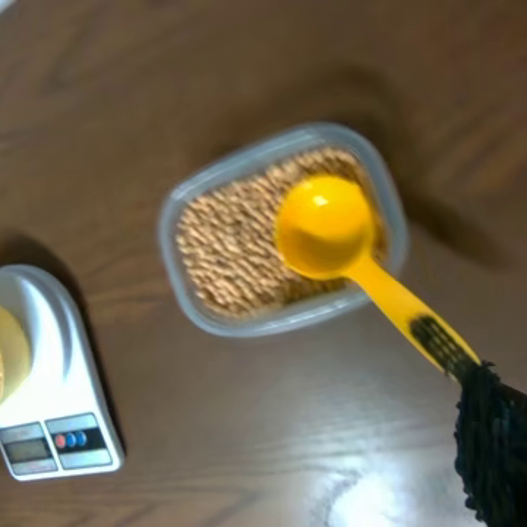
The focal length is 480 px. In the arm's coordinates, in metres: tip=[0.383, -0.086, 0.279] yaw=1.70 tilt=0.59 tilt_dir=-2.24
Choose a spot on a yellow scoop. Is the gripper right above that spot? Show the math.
Yellow scoop: pixel (327, 226)
Where the gripper would land: (357, 311)
Error right in the picture ≈ -0.020 m
Error up in the picture ≈ 0.054 m
Picture right, in the arm's axes = (cos(yaw), sin(yaw)) = (cos(1.70), sin(1.70)) = (-0.129, 0.992)
Picture up, in the arm's axes = (-sin(yaw), cos(yaw)) = (-0.992, -0.129)
Move = error right · picture right + error up · picture up = -0.020 · (-0.129, 0.992) + 0.054 · (-0.992, -0.129) = (-0.051, -0.027) m
Goal = tip + move = (0.383, -0.086) + (-0.051, -0.027) = (0.332, -0.113) m
Distance to move = √((-0.051)² + (-0.027)²) = 0.058 m
Lined up (within 0.02 m)? 0.058 ≥ 0.02, so no
